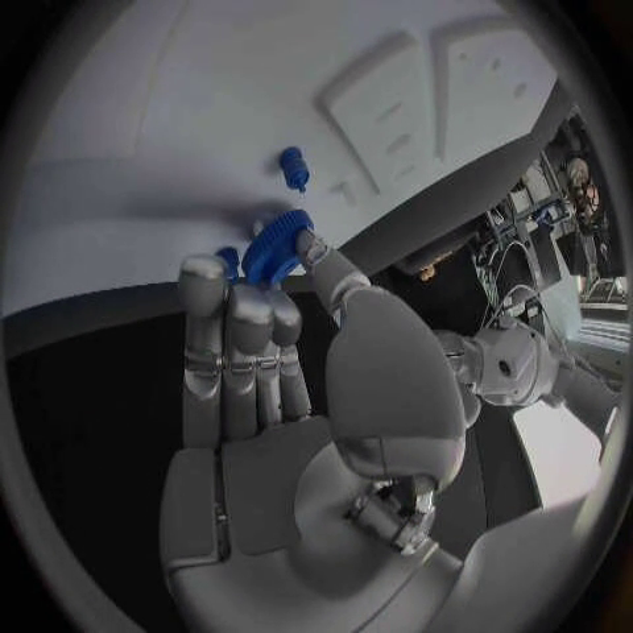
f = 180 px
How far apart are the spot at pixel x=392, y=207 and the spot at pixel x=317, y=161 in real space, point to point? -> approx. 13.6 centimetres
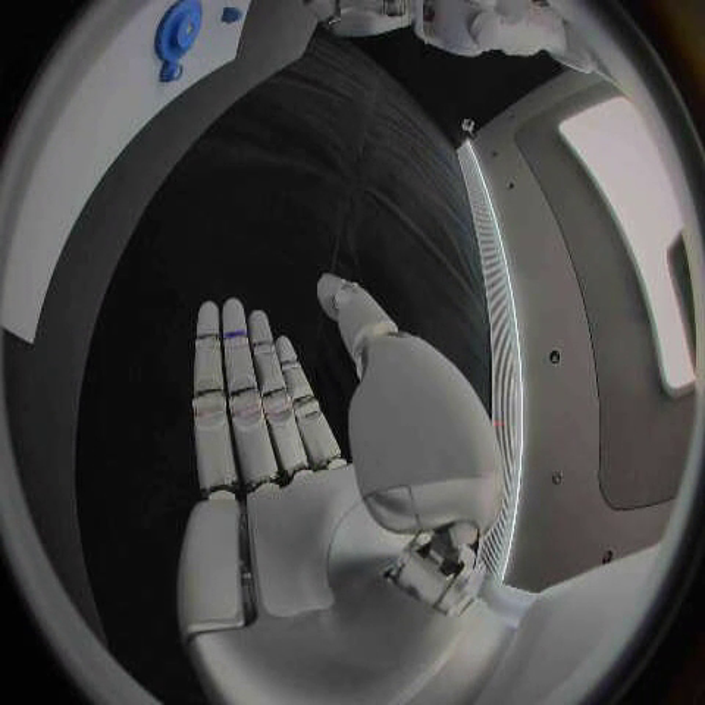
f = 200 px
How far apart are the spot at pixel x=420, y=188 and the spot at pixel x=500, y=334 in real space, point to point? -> approx. 94.1 centimetres
